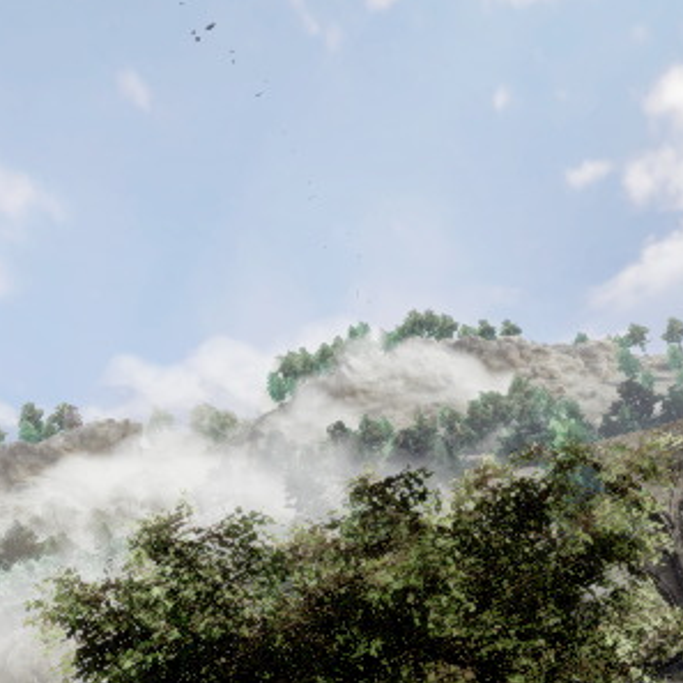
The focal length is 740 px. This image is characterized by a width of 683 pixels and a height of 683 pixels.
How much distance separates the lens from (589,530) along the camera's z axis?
32.9 ft

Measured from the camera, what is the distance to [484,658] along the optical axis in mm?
7021

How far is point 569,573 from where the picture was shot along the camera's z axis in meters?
9.83

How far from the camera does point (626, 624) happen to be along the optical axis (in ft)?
52.9

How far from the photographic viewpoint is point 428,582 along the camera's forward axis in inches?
305
